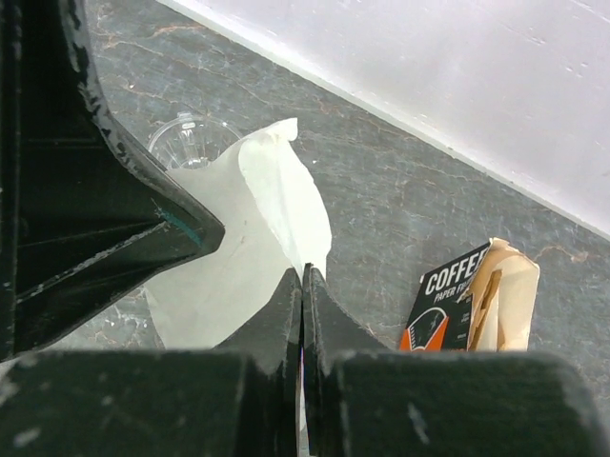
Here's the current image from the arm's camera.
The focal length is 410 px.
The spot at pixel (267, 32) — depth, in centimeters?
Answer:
Approximately 59.4 cm.
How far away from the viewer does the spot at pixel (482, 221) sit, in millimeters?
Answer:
Estimated at 569 mm.
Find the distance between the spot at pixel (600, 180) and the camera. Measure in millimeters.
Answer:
561 mm.
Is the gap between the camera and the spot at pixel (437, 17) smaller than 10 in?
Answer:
No
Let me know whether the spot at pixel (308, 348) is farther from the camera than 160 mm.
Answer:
No
